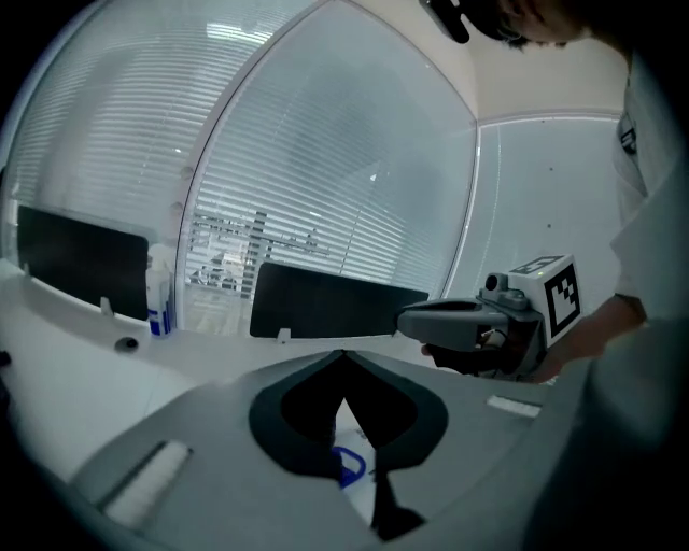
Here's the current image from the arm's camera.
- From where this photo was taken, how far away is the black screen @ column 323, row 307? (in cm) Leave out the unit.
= 53.5
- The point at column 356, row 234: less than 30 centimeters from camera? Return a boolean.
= False
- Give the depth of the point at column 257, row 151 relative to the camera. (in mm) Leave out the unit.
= 346
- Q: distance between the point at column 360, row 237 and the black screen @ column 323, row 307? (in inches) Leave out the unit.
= 10.7
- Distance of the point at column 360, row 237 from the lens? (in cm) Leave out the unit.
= 56.1
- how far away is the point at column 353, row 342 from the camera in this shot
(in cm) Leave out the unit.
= 61.9
